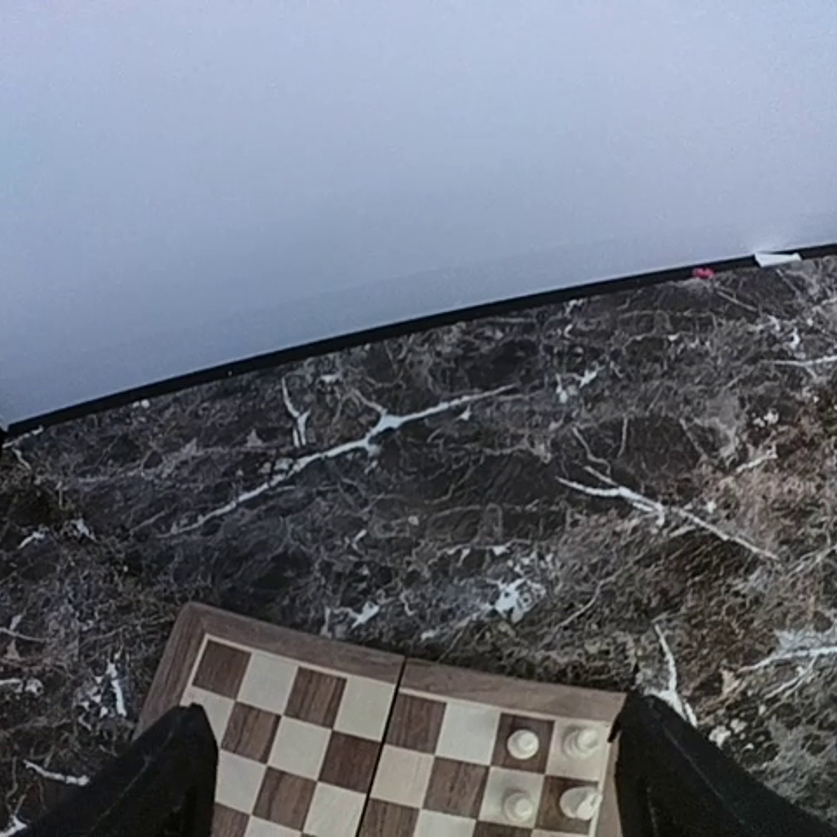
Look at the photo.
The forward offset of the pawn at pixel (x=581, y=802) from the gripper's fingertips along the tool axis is 93 mm.
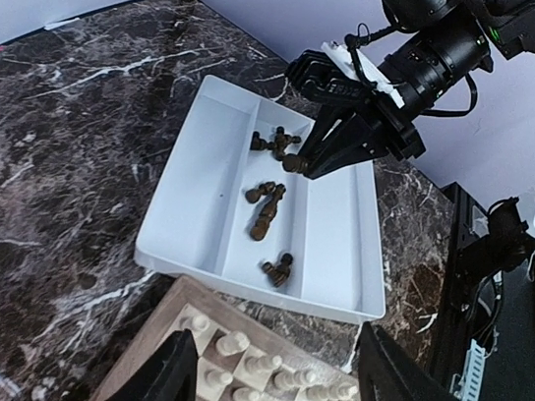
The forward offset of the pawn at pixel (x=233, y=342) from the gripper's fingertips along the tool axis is 99 mm.
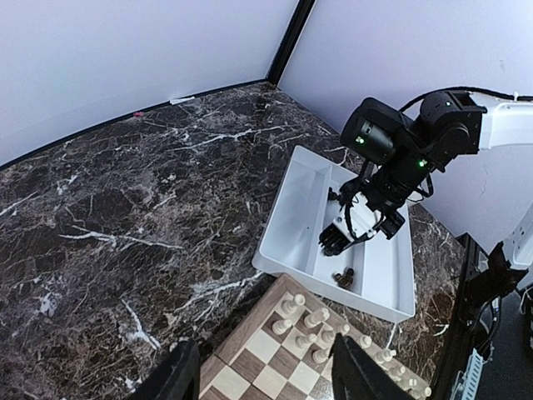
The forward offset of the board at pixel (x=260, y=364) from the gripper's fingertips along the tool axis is 118 mm.
